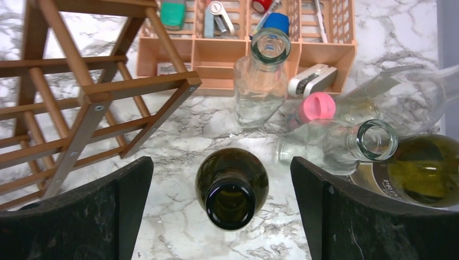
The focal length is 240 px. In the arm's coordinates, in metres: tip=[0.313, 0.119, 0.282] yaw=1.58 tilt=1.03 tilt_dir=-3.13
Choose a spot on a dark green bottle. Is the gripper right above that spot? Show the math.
Dark green bottle: at (231, 185)
Going straight down, the gripper lands at: (225, 163)
Error right in the image ≈ 0.007 m
Error up in the image ≈ -0.014 m
Image right, in the arm's axes = (cos(yaw), sin(yaw)) = (cos(1.58), sin(1.58)) = (-0.009, 1.000)
Image up, in the arm's axes = (-sin(yaw), cos(yaw)) = (-1.000, -0.009)
Move = error right × image right + error up × image up = 0.007 × (-0.009, 1.000) + (-0.014) × (-1.000, -0.009) = (0.014, 0.007) m
Target = tip + move = (0.313, 0.119) + (0.014, 0.007) = (0.327, 0.126) m
Length of the move = √(0.014² + 0.007²) = 0.016 m
Lined up (within 0.02 m)? 0.016 < 0.02, so yes
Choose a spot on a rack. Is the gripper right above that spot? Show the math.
Rack: at (99, 93)
Going straight down, the gripper lands at: (225, 163)
Error right in the image ≈ -0.102 m
Error up in the image ≈ 0.057 m
Image right, in the arm's axes = (cos(yaw), sin(yaw)) = (cos(1.58), sin(1.58)) = (-0.009, 1.000)
Image up, in the arm's axes = (-sin(yaw), cos(yaw)) = (-1.000, -0.009)
Move = error right × image right + error up × image up = -0.102 × (-0.009, 1.000) + 0.057 × (-1.000, -0.009) = (-0.056, -0.103) m
Target = tip + move = (0.313, 0.119) + (-0.056, -0.103) = (0.257, 0.016) m
Length of the move = √((-0.056)² + (-0.103)²) = 0.117 m
Lined up (within 0.02 m)? 0.117 ≥ 0.02, so no
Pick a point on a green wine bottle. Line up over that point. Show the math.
Green wine bottle: at (415, 178)
Going straight down, the gripper lands at: (225, 163)
Error right in the image ≈ 0.184 m
Error up in the image ≈ -0.016 m
Image right, in the arm's axes = (cos(yaw), sin(yaw)) = (cos(1.58), sin(1.58)) = (-0.009, 1.000)
Image up, in the arm's axes = (-sin(yaw), cos(yaw)) = (-1.000, -0.009)
Move = error right × image right + error up × image up = 0.184 × (-0.009, 1.000) + (-0.016) × (-1.000, -0.009) = (0.014, 0.184) m
Target = tip + move = (0.313, 0.119) + (0.014, 0.184) = (0.327, 0.303) m
Length of the move = √(0.014² + 0.184²) = 0.185 m
Lined up before the move (within 0.02 m)? 0.185 ≥ 0.02, so no
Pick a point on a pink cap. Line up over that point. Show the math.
Pink cap: at (317, 106)
Going straight down, the gripper lands at: (225, 163)
Error right in the image ≈ 0.114 m
Error up in the image ≈ 0.072 m
Image right, in the arm's axes = (cos(yaw), sin(yaw)) = (cos(1.58), sin(1.58)) = (-0.009, 1.000)
Image up, in the arm's axes = (-sin(yaw), cos(yaw)) = (-1.000, -0.009)
Move = error right × image right + error up × image up = 0.114 × (-0.009, 1.000) + 0.072 × (-1.000, -0.009) = (-0.073, 0.113) m
Target = tip + move = (0.313, 0.119) + (-0.073, 0.113) = (0.240, 0.232) m
Length of the move = √((-0.073)² + 0.113²) = 0.135 m
Lined up before the move (within 0.02 m)? 0.135 ≥ 0.02, so no
